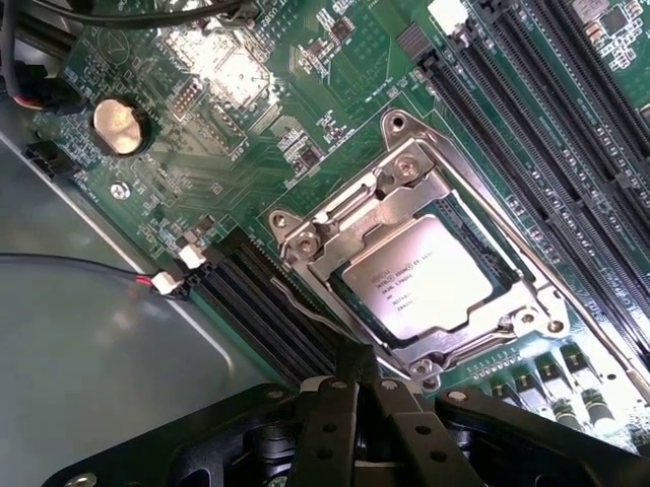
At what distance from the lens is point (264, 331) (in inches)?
7.04

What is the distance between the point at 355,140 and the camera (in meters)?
0.137

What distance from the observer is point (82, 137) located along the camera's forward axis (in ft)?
0.532

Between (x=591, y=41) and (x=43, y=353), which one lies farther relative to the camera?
(x=43, y=353)

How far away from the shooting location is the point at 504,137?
4.86 inches

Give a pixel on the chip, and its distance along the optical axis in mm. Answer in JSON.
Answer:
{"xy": [425, 274], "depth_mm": 144}

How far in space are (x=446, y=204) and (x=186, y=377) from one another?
4.90 inches

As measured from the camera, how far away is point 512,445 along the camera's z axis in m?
0.088

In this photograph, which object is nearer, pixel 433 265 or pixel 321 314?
pixel 433 265

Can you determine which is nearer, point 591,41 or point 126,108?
point 591,41

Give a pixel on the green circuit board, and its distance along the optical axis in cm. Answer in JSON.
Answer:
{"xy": [305, 90], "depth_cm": 13.4}

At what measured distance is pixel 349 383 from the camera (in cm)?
11.3

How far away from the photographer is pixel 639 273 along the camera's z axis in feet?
0.431

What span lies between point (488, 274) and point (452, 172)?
0.044 metres

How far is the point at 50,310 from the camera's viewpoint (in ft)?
0.459

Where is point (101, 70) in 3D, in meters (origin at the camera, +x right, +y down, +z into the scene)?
(-0.083, -0.066, 0.148)

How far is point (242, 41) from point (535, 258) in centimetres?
12.4

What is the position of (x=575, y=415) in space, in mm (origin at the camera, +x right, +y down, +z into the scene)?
(105, 70, 165)

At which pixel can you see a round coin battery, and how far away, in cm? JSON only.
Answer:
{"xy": [119, 126], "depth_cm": 15.0}

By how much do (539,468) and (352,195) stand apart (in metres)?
0.092
